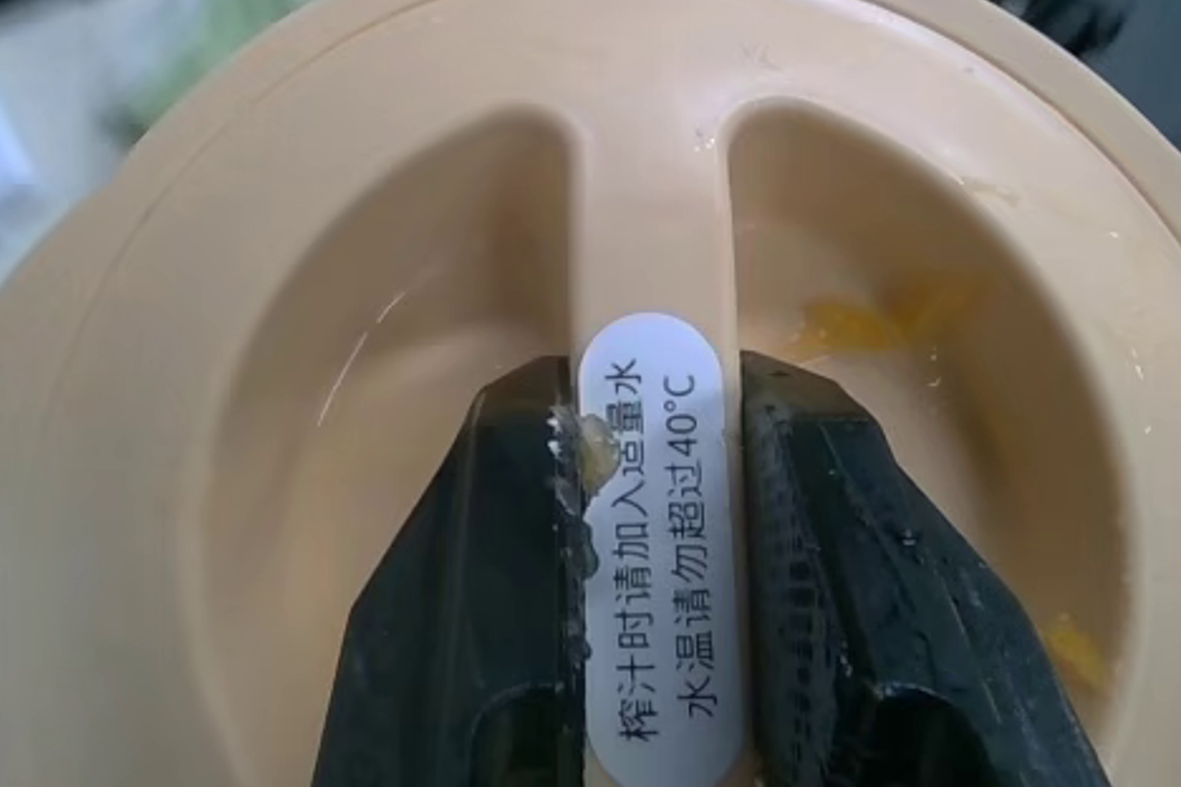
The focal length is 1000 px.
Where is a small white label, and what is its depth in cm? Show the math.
Location: (662, 594)
Edges: (600, 558), (734, 555)
Size in pixels = sqrt((734 - 600)^2 + (558 - 555)^2) = 134 px
True size ≈ 1.1 cm
Distance = focal length * true size / size in pixels = 1000 * 1.1 / 134 = 8.2 cm
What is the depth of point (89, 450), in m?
0.10
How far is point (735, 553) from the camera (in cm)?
8.5
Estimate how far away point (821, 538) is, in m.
0.07
